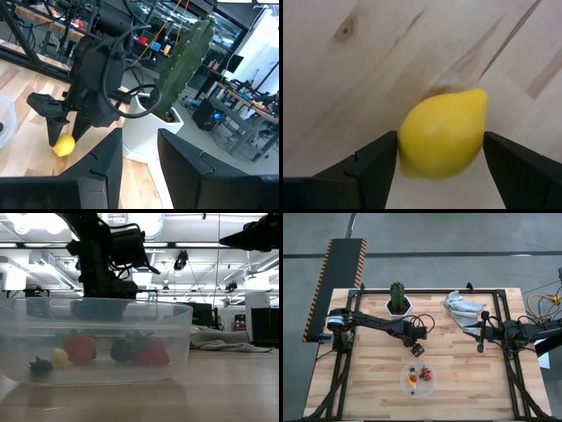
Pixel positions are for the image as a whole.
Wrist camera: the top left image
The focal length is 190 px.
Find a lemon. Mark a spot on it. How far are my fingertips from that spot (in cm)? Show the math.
Where the fingertips would meet: pixel (145, 136), depth ≈ 10.9 cm
Lemon: pixel (63, 145), depth ≈ 36.3 cm
Ahead = object depth - fingertip depth = 36.3 - 10.9 = 25.4 cm
Right of the fingertips ≈ -13.2 cm
Down from the fingertips ≈ 6.2 cm
Total distance = √(ahead² + right² + down²) = √(25.4² + (-13.2)² + 6.2²) = 29.3 cm
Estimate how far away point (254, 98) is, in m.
3.435
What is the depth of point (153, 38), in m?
4.489
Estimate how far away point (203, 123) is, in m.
3.494
